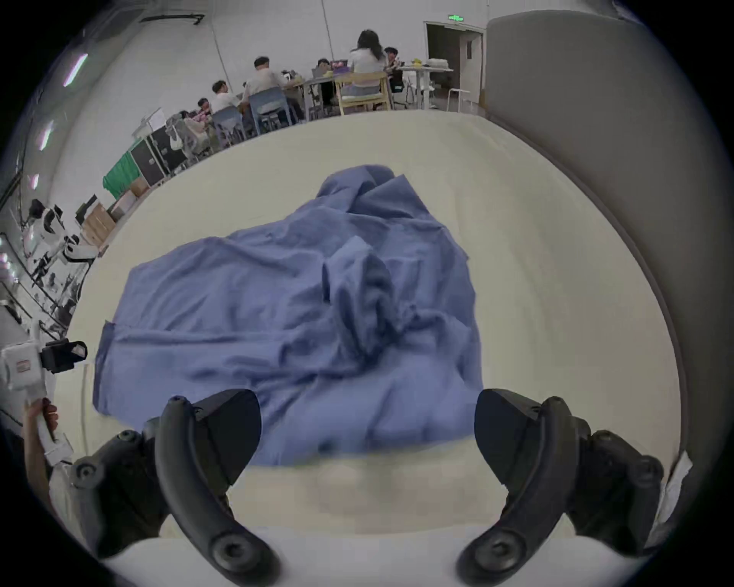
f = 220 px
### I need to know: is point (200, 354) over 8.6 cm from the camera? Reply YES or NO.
YES

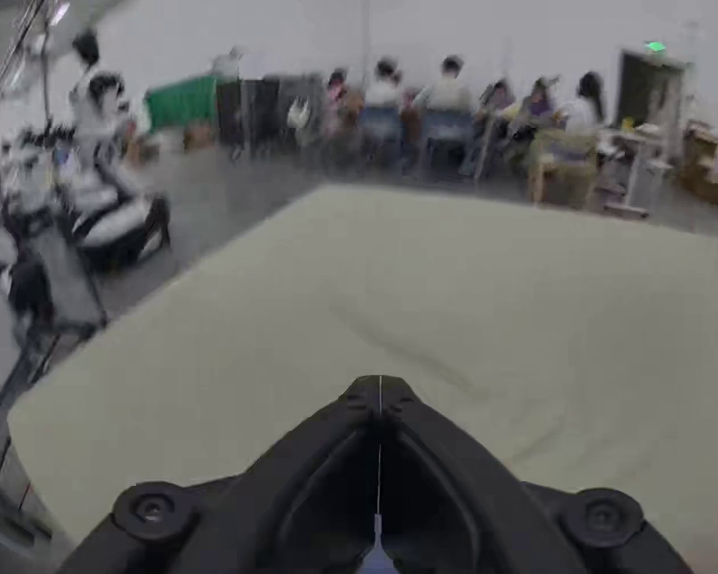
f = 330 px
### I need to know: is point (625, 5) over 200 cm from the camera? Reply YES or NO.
YES

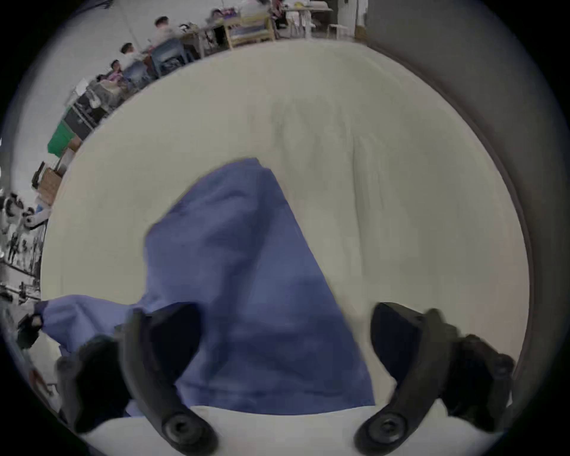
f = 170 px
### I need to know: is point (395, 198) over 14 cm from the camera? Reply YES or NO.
NO

